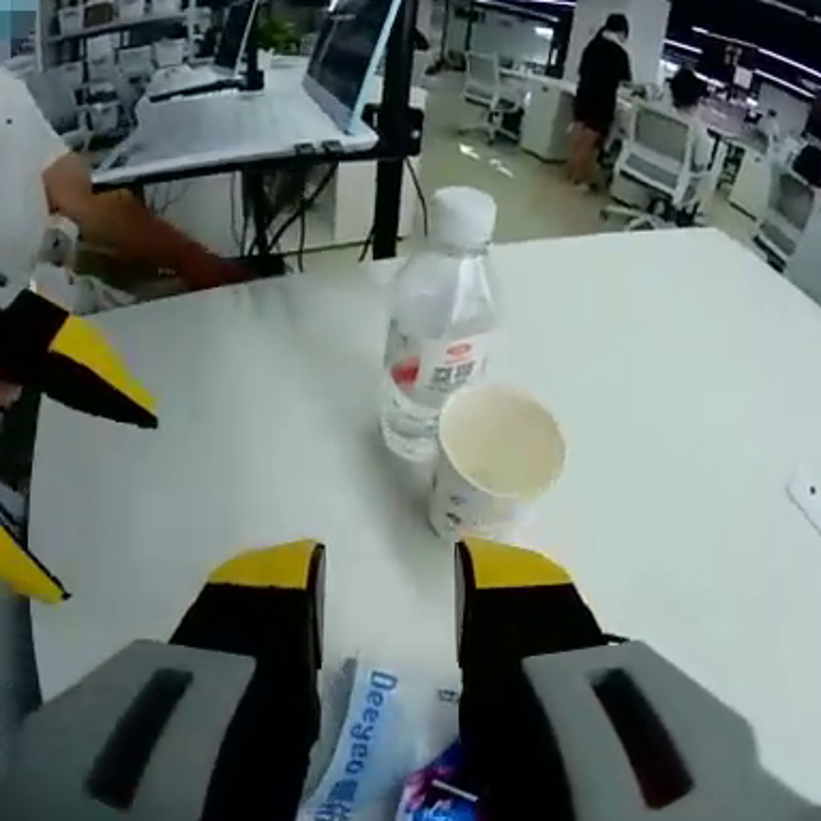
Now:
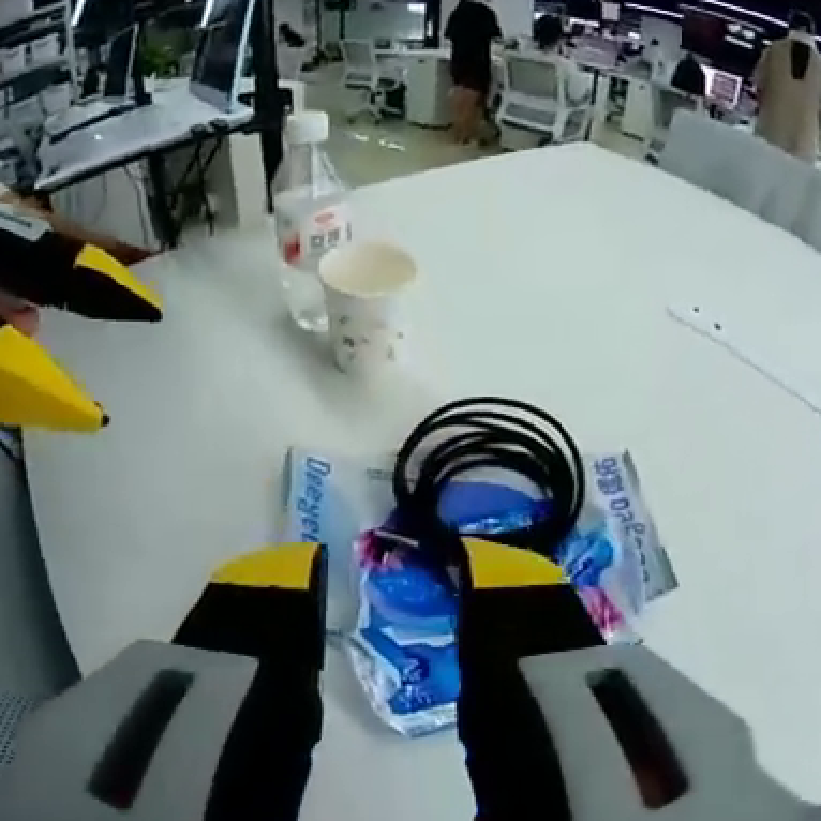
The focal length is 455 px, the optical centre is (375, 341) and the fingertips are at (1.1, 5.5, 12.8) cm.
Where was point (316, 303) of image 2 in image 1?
[419, 428]
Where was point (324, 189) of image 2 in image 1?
[467, 312]
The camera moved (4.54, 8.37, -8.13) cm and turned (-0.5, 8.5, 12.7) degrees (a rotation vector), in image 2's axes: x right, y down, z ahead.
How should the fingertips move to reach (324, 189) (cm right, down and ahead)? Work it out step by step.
Match in image 1: (467, 312)
Lens distortion: small
With the camera's turn undone = (467, 312) rotated by (0.5, -8.5, -12.7) degrees = (390, 297)
Disparity in y = 297 - 189 = 108 px
Pixels from centre = 297 - 341 = -44 px
Depth = (focal length * move down - pixels from centre * move ahead) / disparity = (455 * 8.37 - (-44) * (-8.13)) / 108 = (3808.35 - 357.72) / 108 = 3450.63 / 108 = 32.0 cm
Right of the camera ≈ -3.7 cm
Down from the camera ≈ -11.2 cm
From the fingertips = (right, down, depth) - fingertips = (-3.7, -11.2, 32.0) - (1.1, 5.5, 12.8) = (-4.8, -16.7, 19.2) cm
Is that point where the fingertips would close? no
